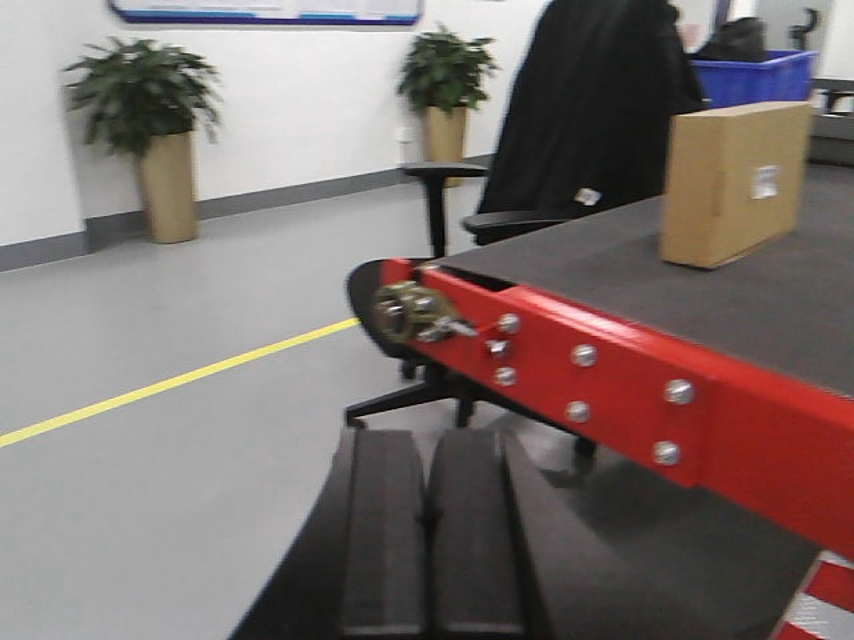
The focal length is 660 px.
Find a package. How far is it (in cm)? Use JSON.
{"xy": [735, 179], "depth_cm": 72.2}
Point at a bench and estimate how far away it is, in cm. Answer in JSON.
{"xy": [627, 260], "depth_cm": 79.3}
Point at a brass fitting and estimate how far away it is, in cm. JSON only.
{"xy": [407, 310], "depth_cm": 72.0}
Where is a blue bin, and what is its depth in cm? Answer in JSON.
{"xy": [754, 74], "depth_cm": 218.4}
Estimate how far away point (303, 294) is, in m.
2.81
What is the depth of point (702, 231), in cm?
74.8
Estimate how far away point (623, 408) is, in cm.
57.1
